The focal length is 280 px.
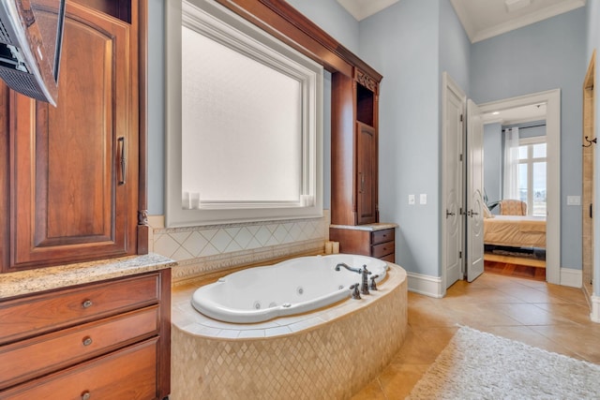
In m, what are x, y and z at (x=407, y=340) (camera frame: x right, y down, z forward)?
(0.80, 1.04, 2.11)

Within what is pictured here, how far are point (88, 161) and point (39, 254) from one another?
1.42ft

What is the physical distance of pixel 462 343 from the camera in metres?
2.04

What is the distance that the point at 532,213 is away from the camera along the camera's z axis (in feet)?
24.0

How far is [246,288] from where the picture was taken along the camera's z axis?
6.74ft

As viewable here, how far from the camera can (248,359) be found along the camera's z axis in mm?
1191

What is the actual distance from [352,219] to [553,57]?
10.8 feet

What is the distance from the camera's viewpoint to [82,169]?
1282 millimetres

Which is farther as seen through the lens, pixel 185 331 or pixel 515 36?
pixel 515 36

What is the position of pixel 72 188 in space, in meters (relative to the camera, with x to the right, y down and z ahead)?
(-1.01, -0.05, 1.26)

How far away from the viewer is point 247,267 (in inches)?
90.5

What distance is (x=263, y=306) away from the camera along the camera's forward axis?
2.14 metres

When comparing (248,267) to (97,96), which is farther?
(248,267)

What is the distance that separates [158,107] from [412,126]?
260cm

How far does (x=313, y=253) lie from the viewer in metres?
2.96

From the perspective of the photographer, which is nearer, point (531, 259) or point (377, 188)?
point (377, 188)

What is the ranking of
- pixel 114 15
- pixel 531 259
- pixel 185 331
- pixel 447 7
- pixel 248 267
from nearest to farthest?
1. pixel 185 331
2. pixel 114 15
3. pixel 248 267
4. pixel 447 7
5. pixel 531 259

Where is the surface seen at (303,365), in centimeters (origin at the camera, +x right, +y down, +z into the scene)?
(1, 75, 129)

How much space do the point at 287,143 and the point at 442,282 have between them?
221cm

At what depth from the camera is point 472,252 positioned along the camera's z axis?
3705 millimetres

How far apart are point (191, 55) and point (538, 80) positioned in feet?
13.7

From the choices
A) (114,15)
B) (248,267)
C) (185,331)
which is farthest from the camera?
(248,267)

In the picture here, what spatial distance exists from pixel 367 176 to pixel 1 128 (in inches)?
117
